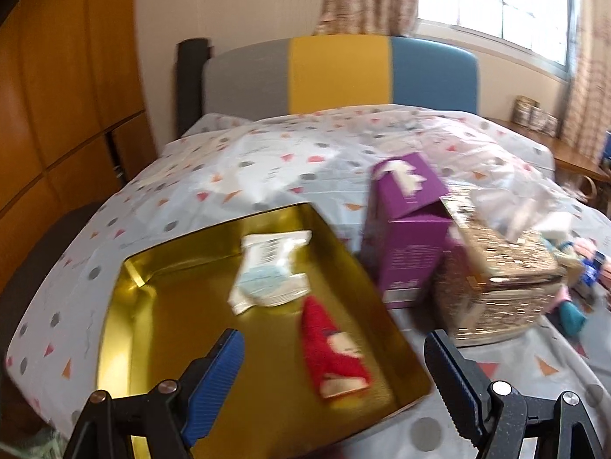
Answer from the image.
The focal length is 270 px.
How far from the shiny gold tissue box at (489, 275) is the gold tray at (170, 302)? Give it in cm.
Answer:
35.2 cm
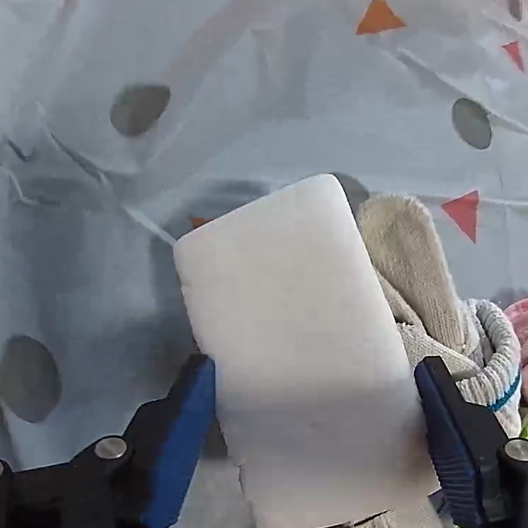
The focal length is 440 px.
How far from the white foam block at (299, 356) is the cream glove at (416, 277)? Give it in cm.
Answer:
5.4 cm
